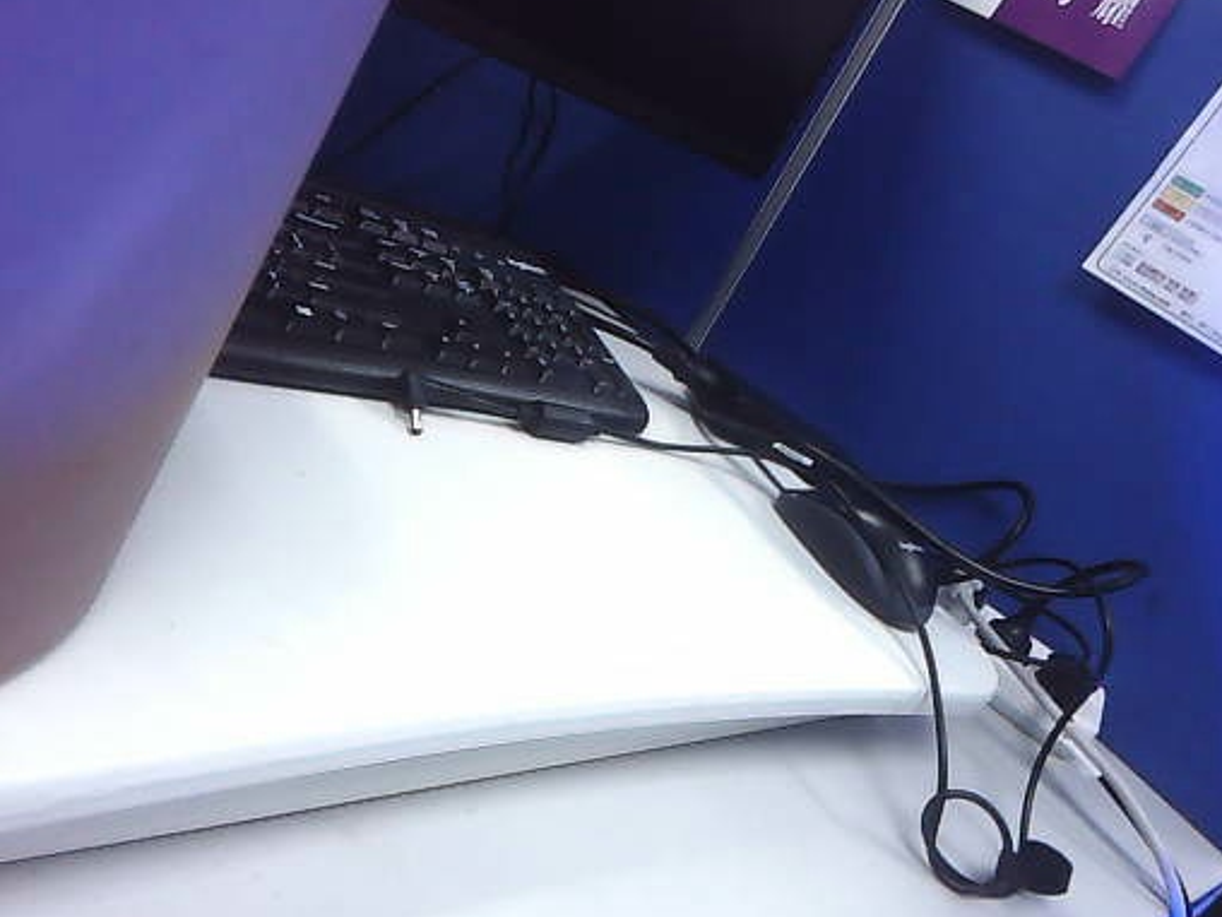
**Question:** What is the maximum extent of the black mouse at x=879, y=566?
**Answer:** Around 102 mm

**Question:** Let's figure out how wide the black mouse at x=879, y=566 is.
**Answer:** Around 40 mm

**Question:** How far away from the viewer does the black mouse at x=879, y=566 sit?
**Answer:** Around 557 mm

